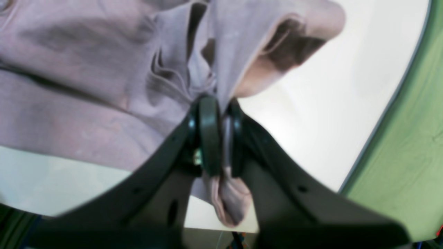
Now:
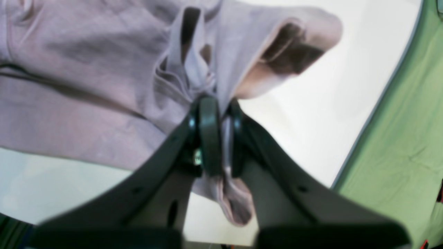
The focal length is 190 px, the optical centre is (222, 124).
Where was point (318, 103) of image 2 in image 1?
[332, 87]
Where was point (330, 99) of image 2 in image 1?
[345, 82]
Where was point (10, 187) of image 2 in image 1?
[9, 186]
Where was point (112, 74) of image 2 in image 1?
[101, 63]
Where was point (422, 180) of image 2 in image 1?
out of view
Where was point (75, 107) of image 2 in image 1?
[66, 101]
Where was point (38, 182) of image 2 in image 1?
[36, 180]
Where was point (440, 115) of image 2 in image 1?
out of view
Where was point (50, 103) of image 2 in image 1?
[39, 98]
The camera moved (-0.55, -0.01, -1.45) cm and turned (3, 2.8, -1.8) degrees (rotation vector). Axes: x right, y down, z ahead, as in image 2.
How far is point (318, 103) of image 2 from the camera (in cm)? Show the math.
Same point in image 1: (332, 87)
Lens distortion: small
Without the rotation = (332, 87) rotated by (-3, -2.8, 1.8) degrees = (320, 101)
Shift in x = 320 - 318 = 2 px, too small to triangulate
Depth ≈ 22.2 cm
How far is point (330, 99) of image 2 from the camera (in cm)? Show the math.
Same point in image 1: (345, 82)
Lens distortion: small
Without the rotation = (345, 82) rotated by (-3, -2.8, 1.8) degrees = (332, 97)
Shift in x = 332 - 330 = 2 px, too small to triangulate
Depth ≈ 22.5 cm
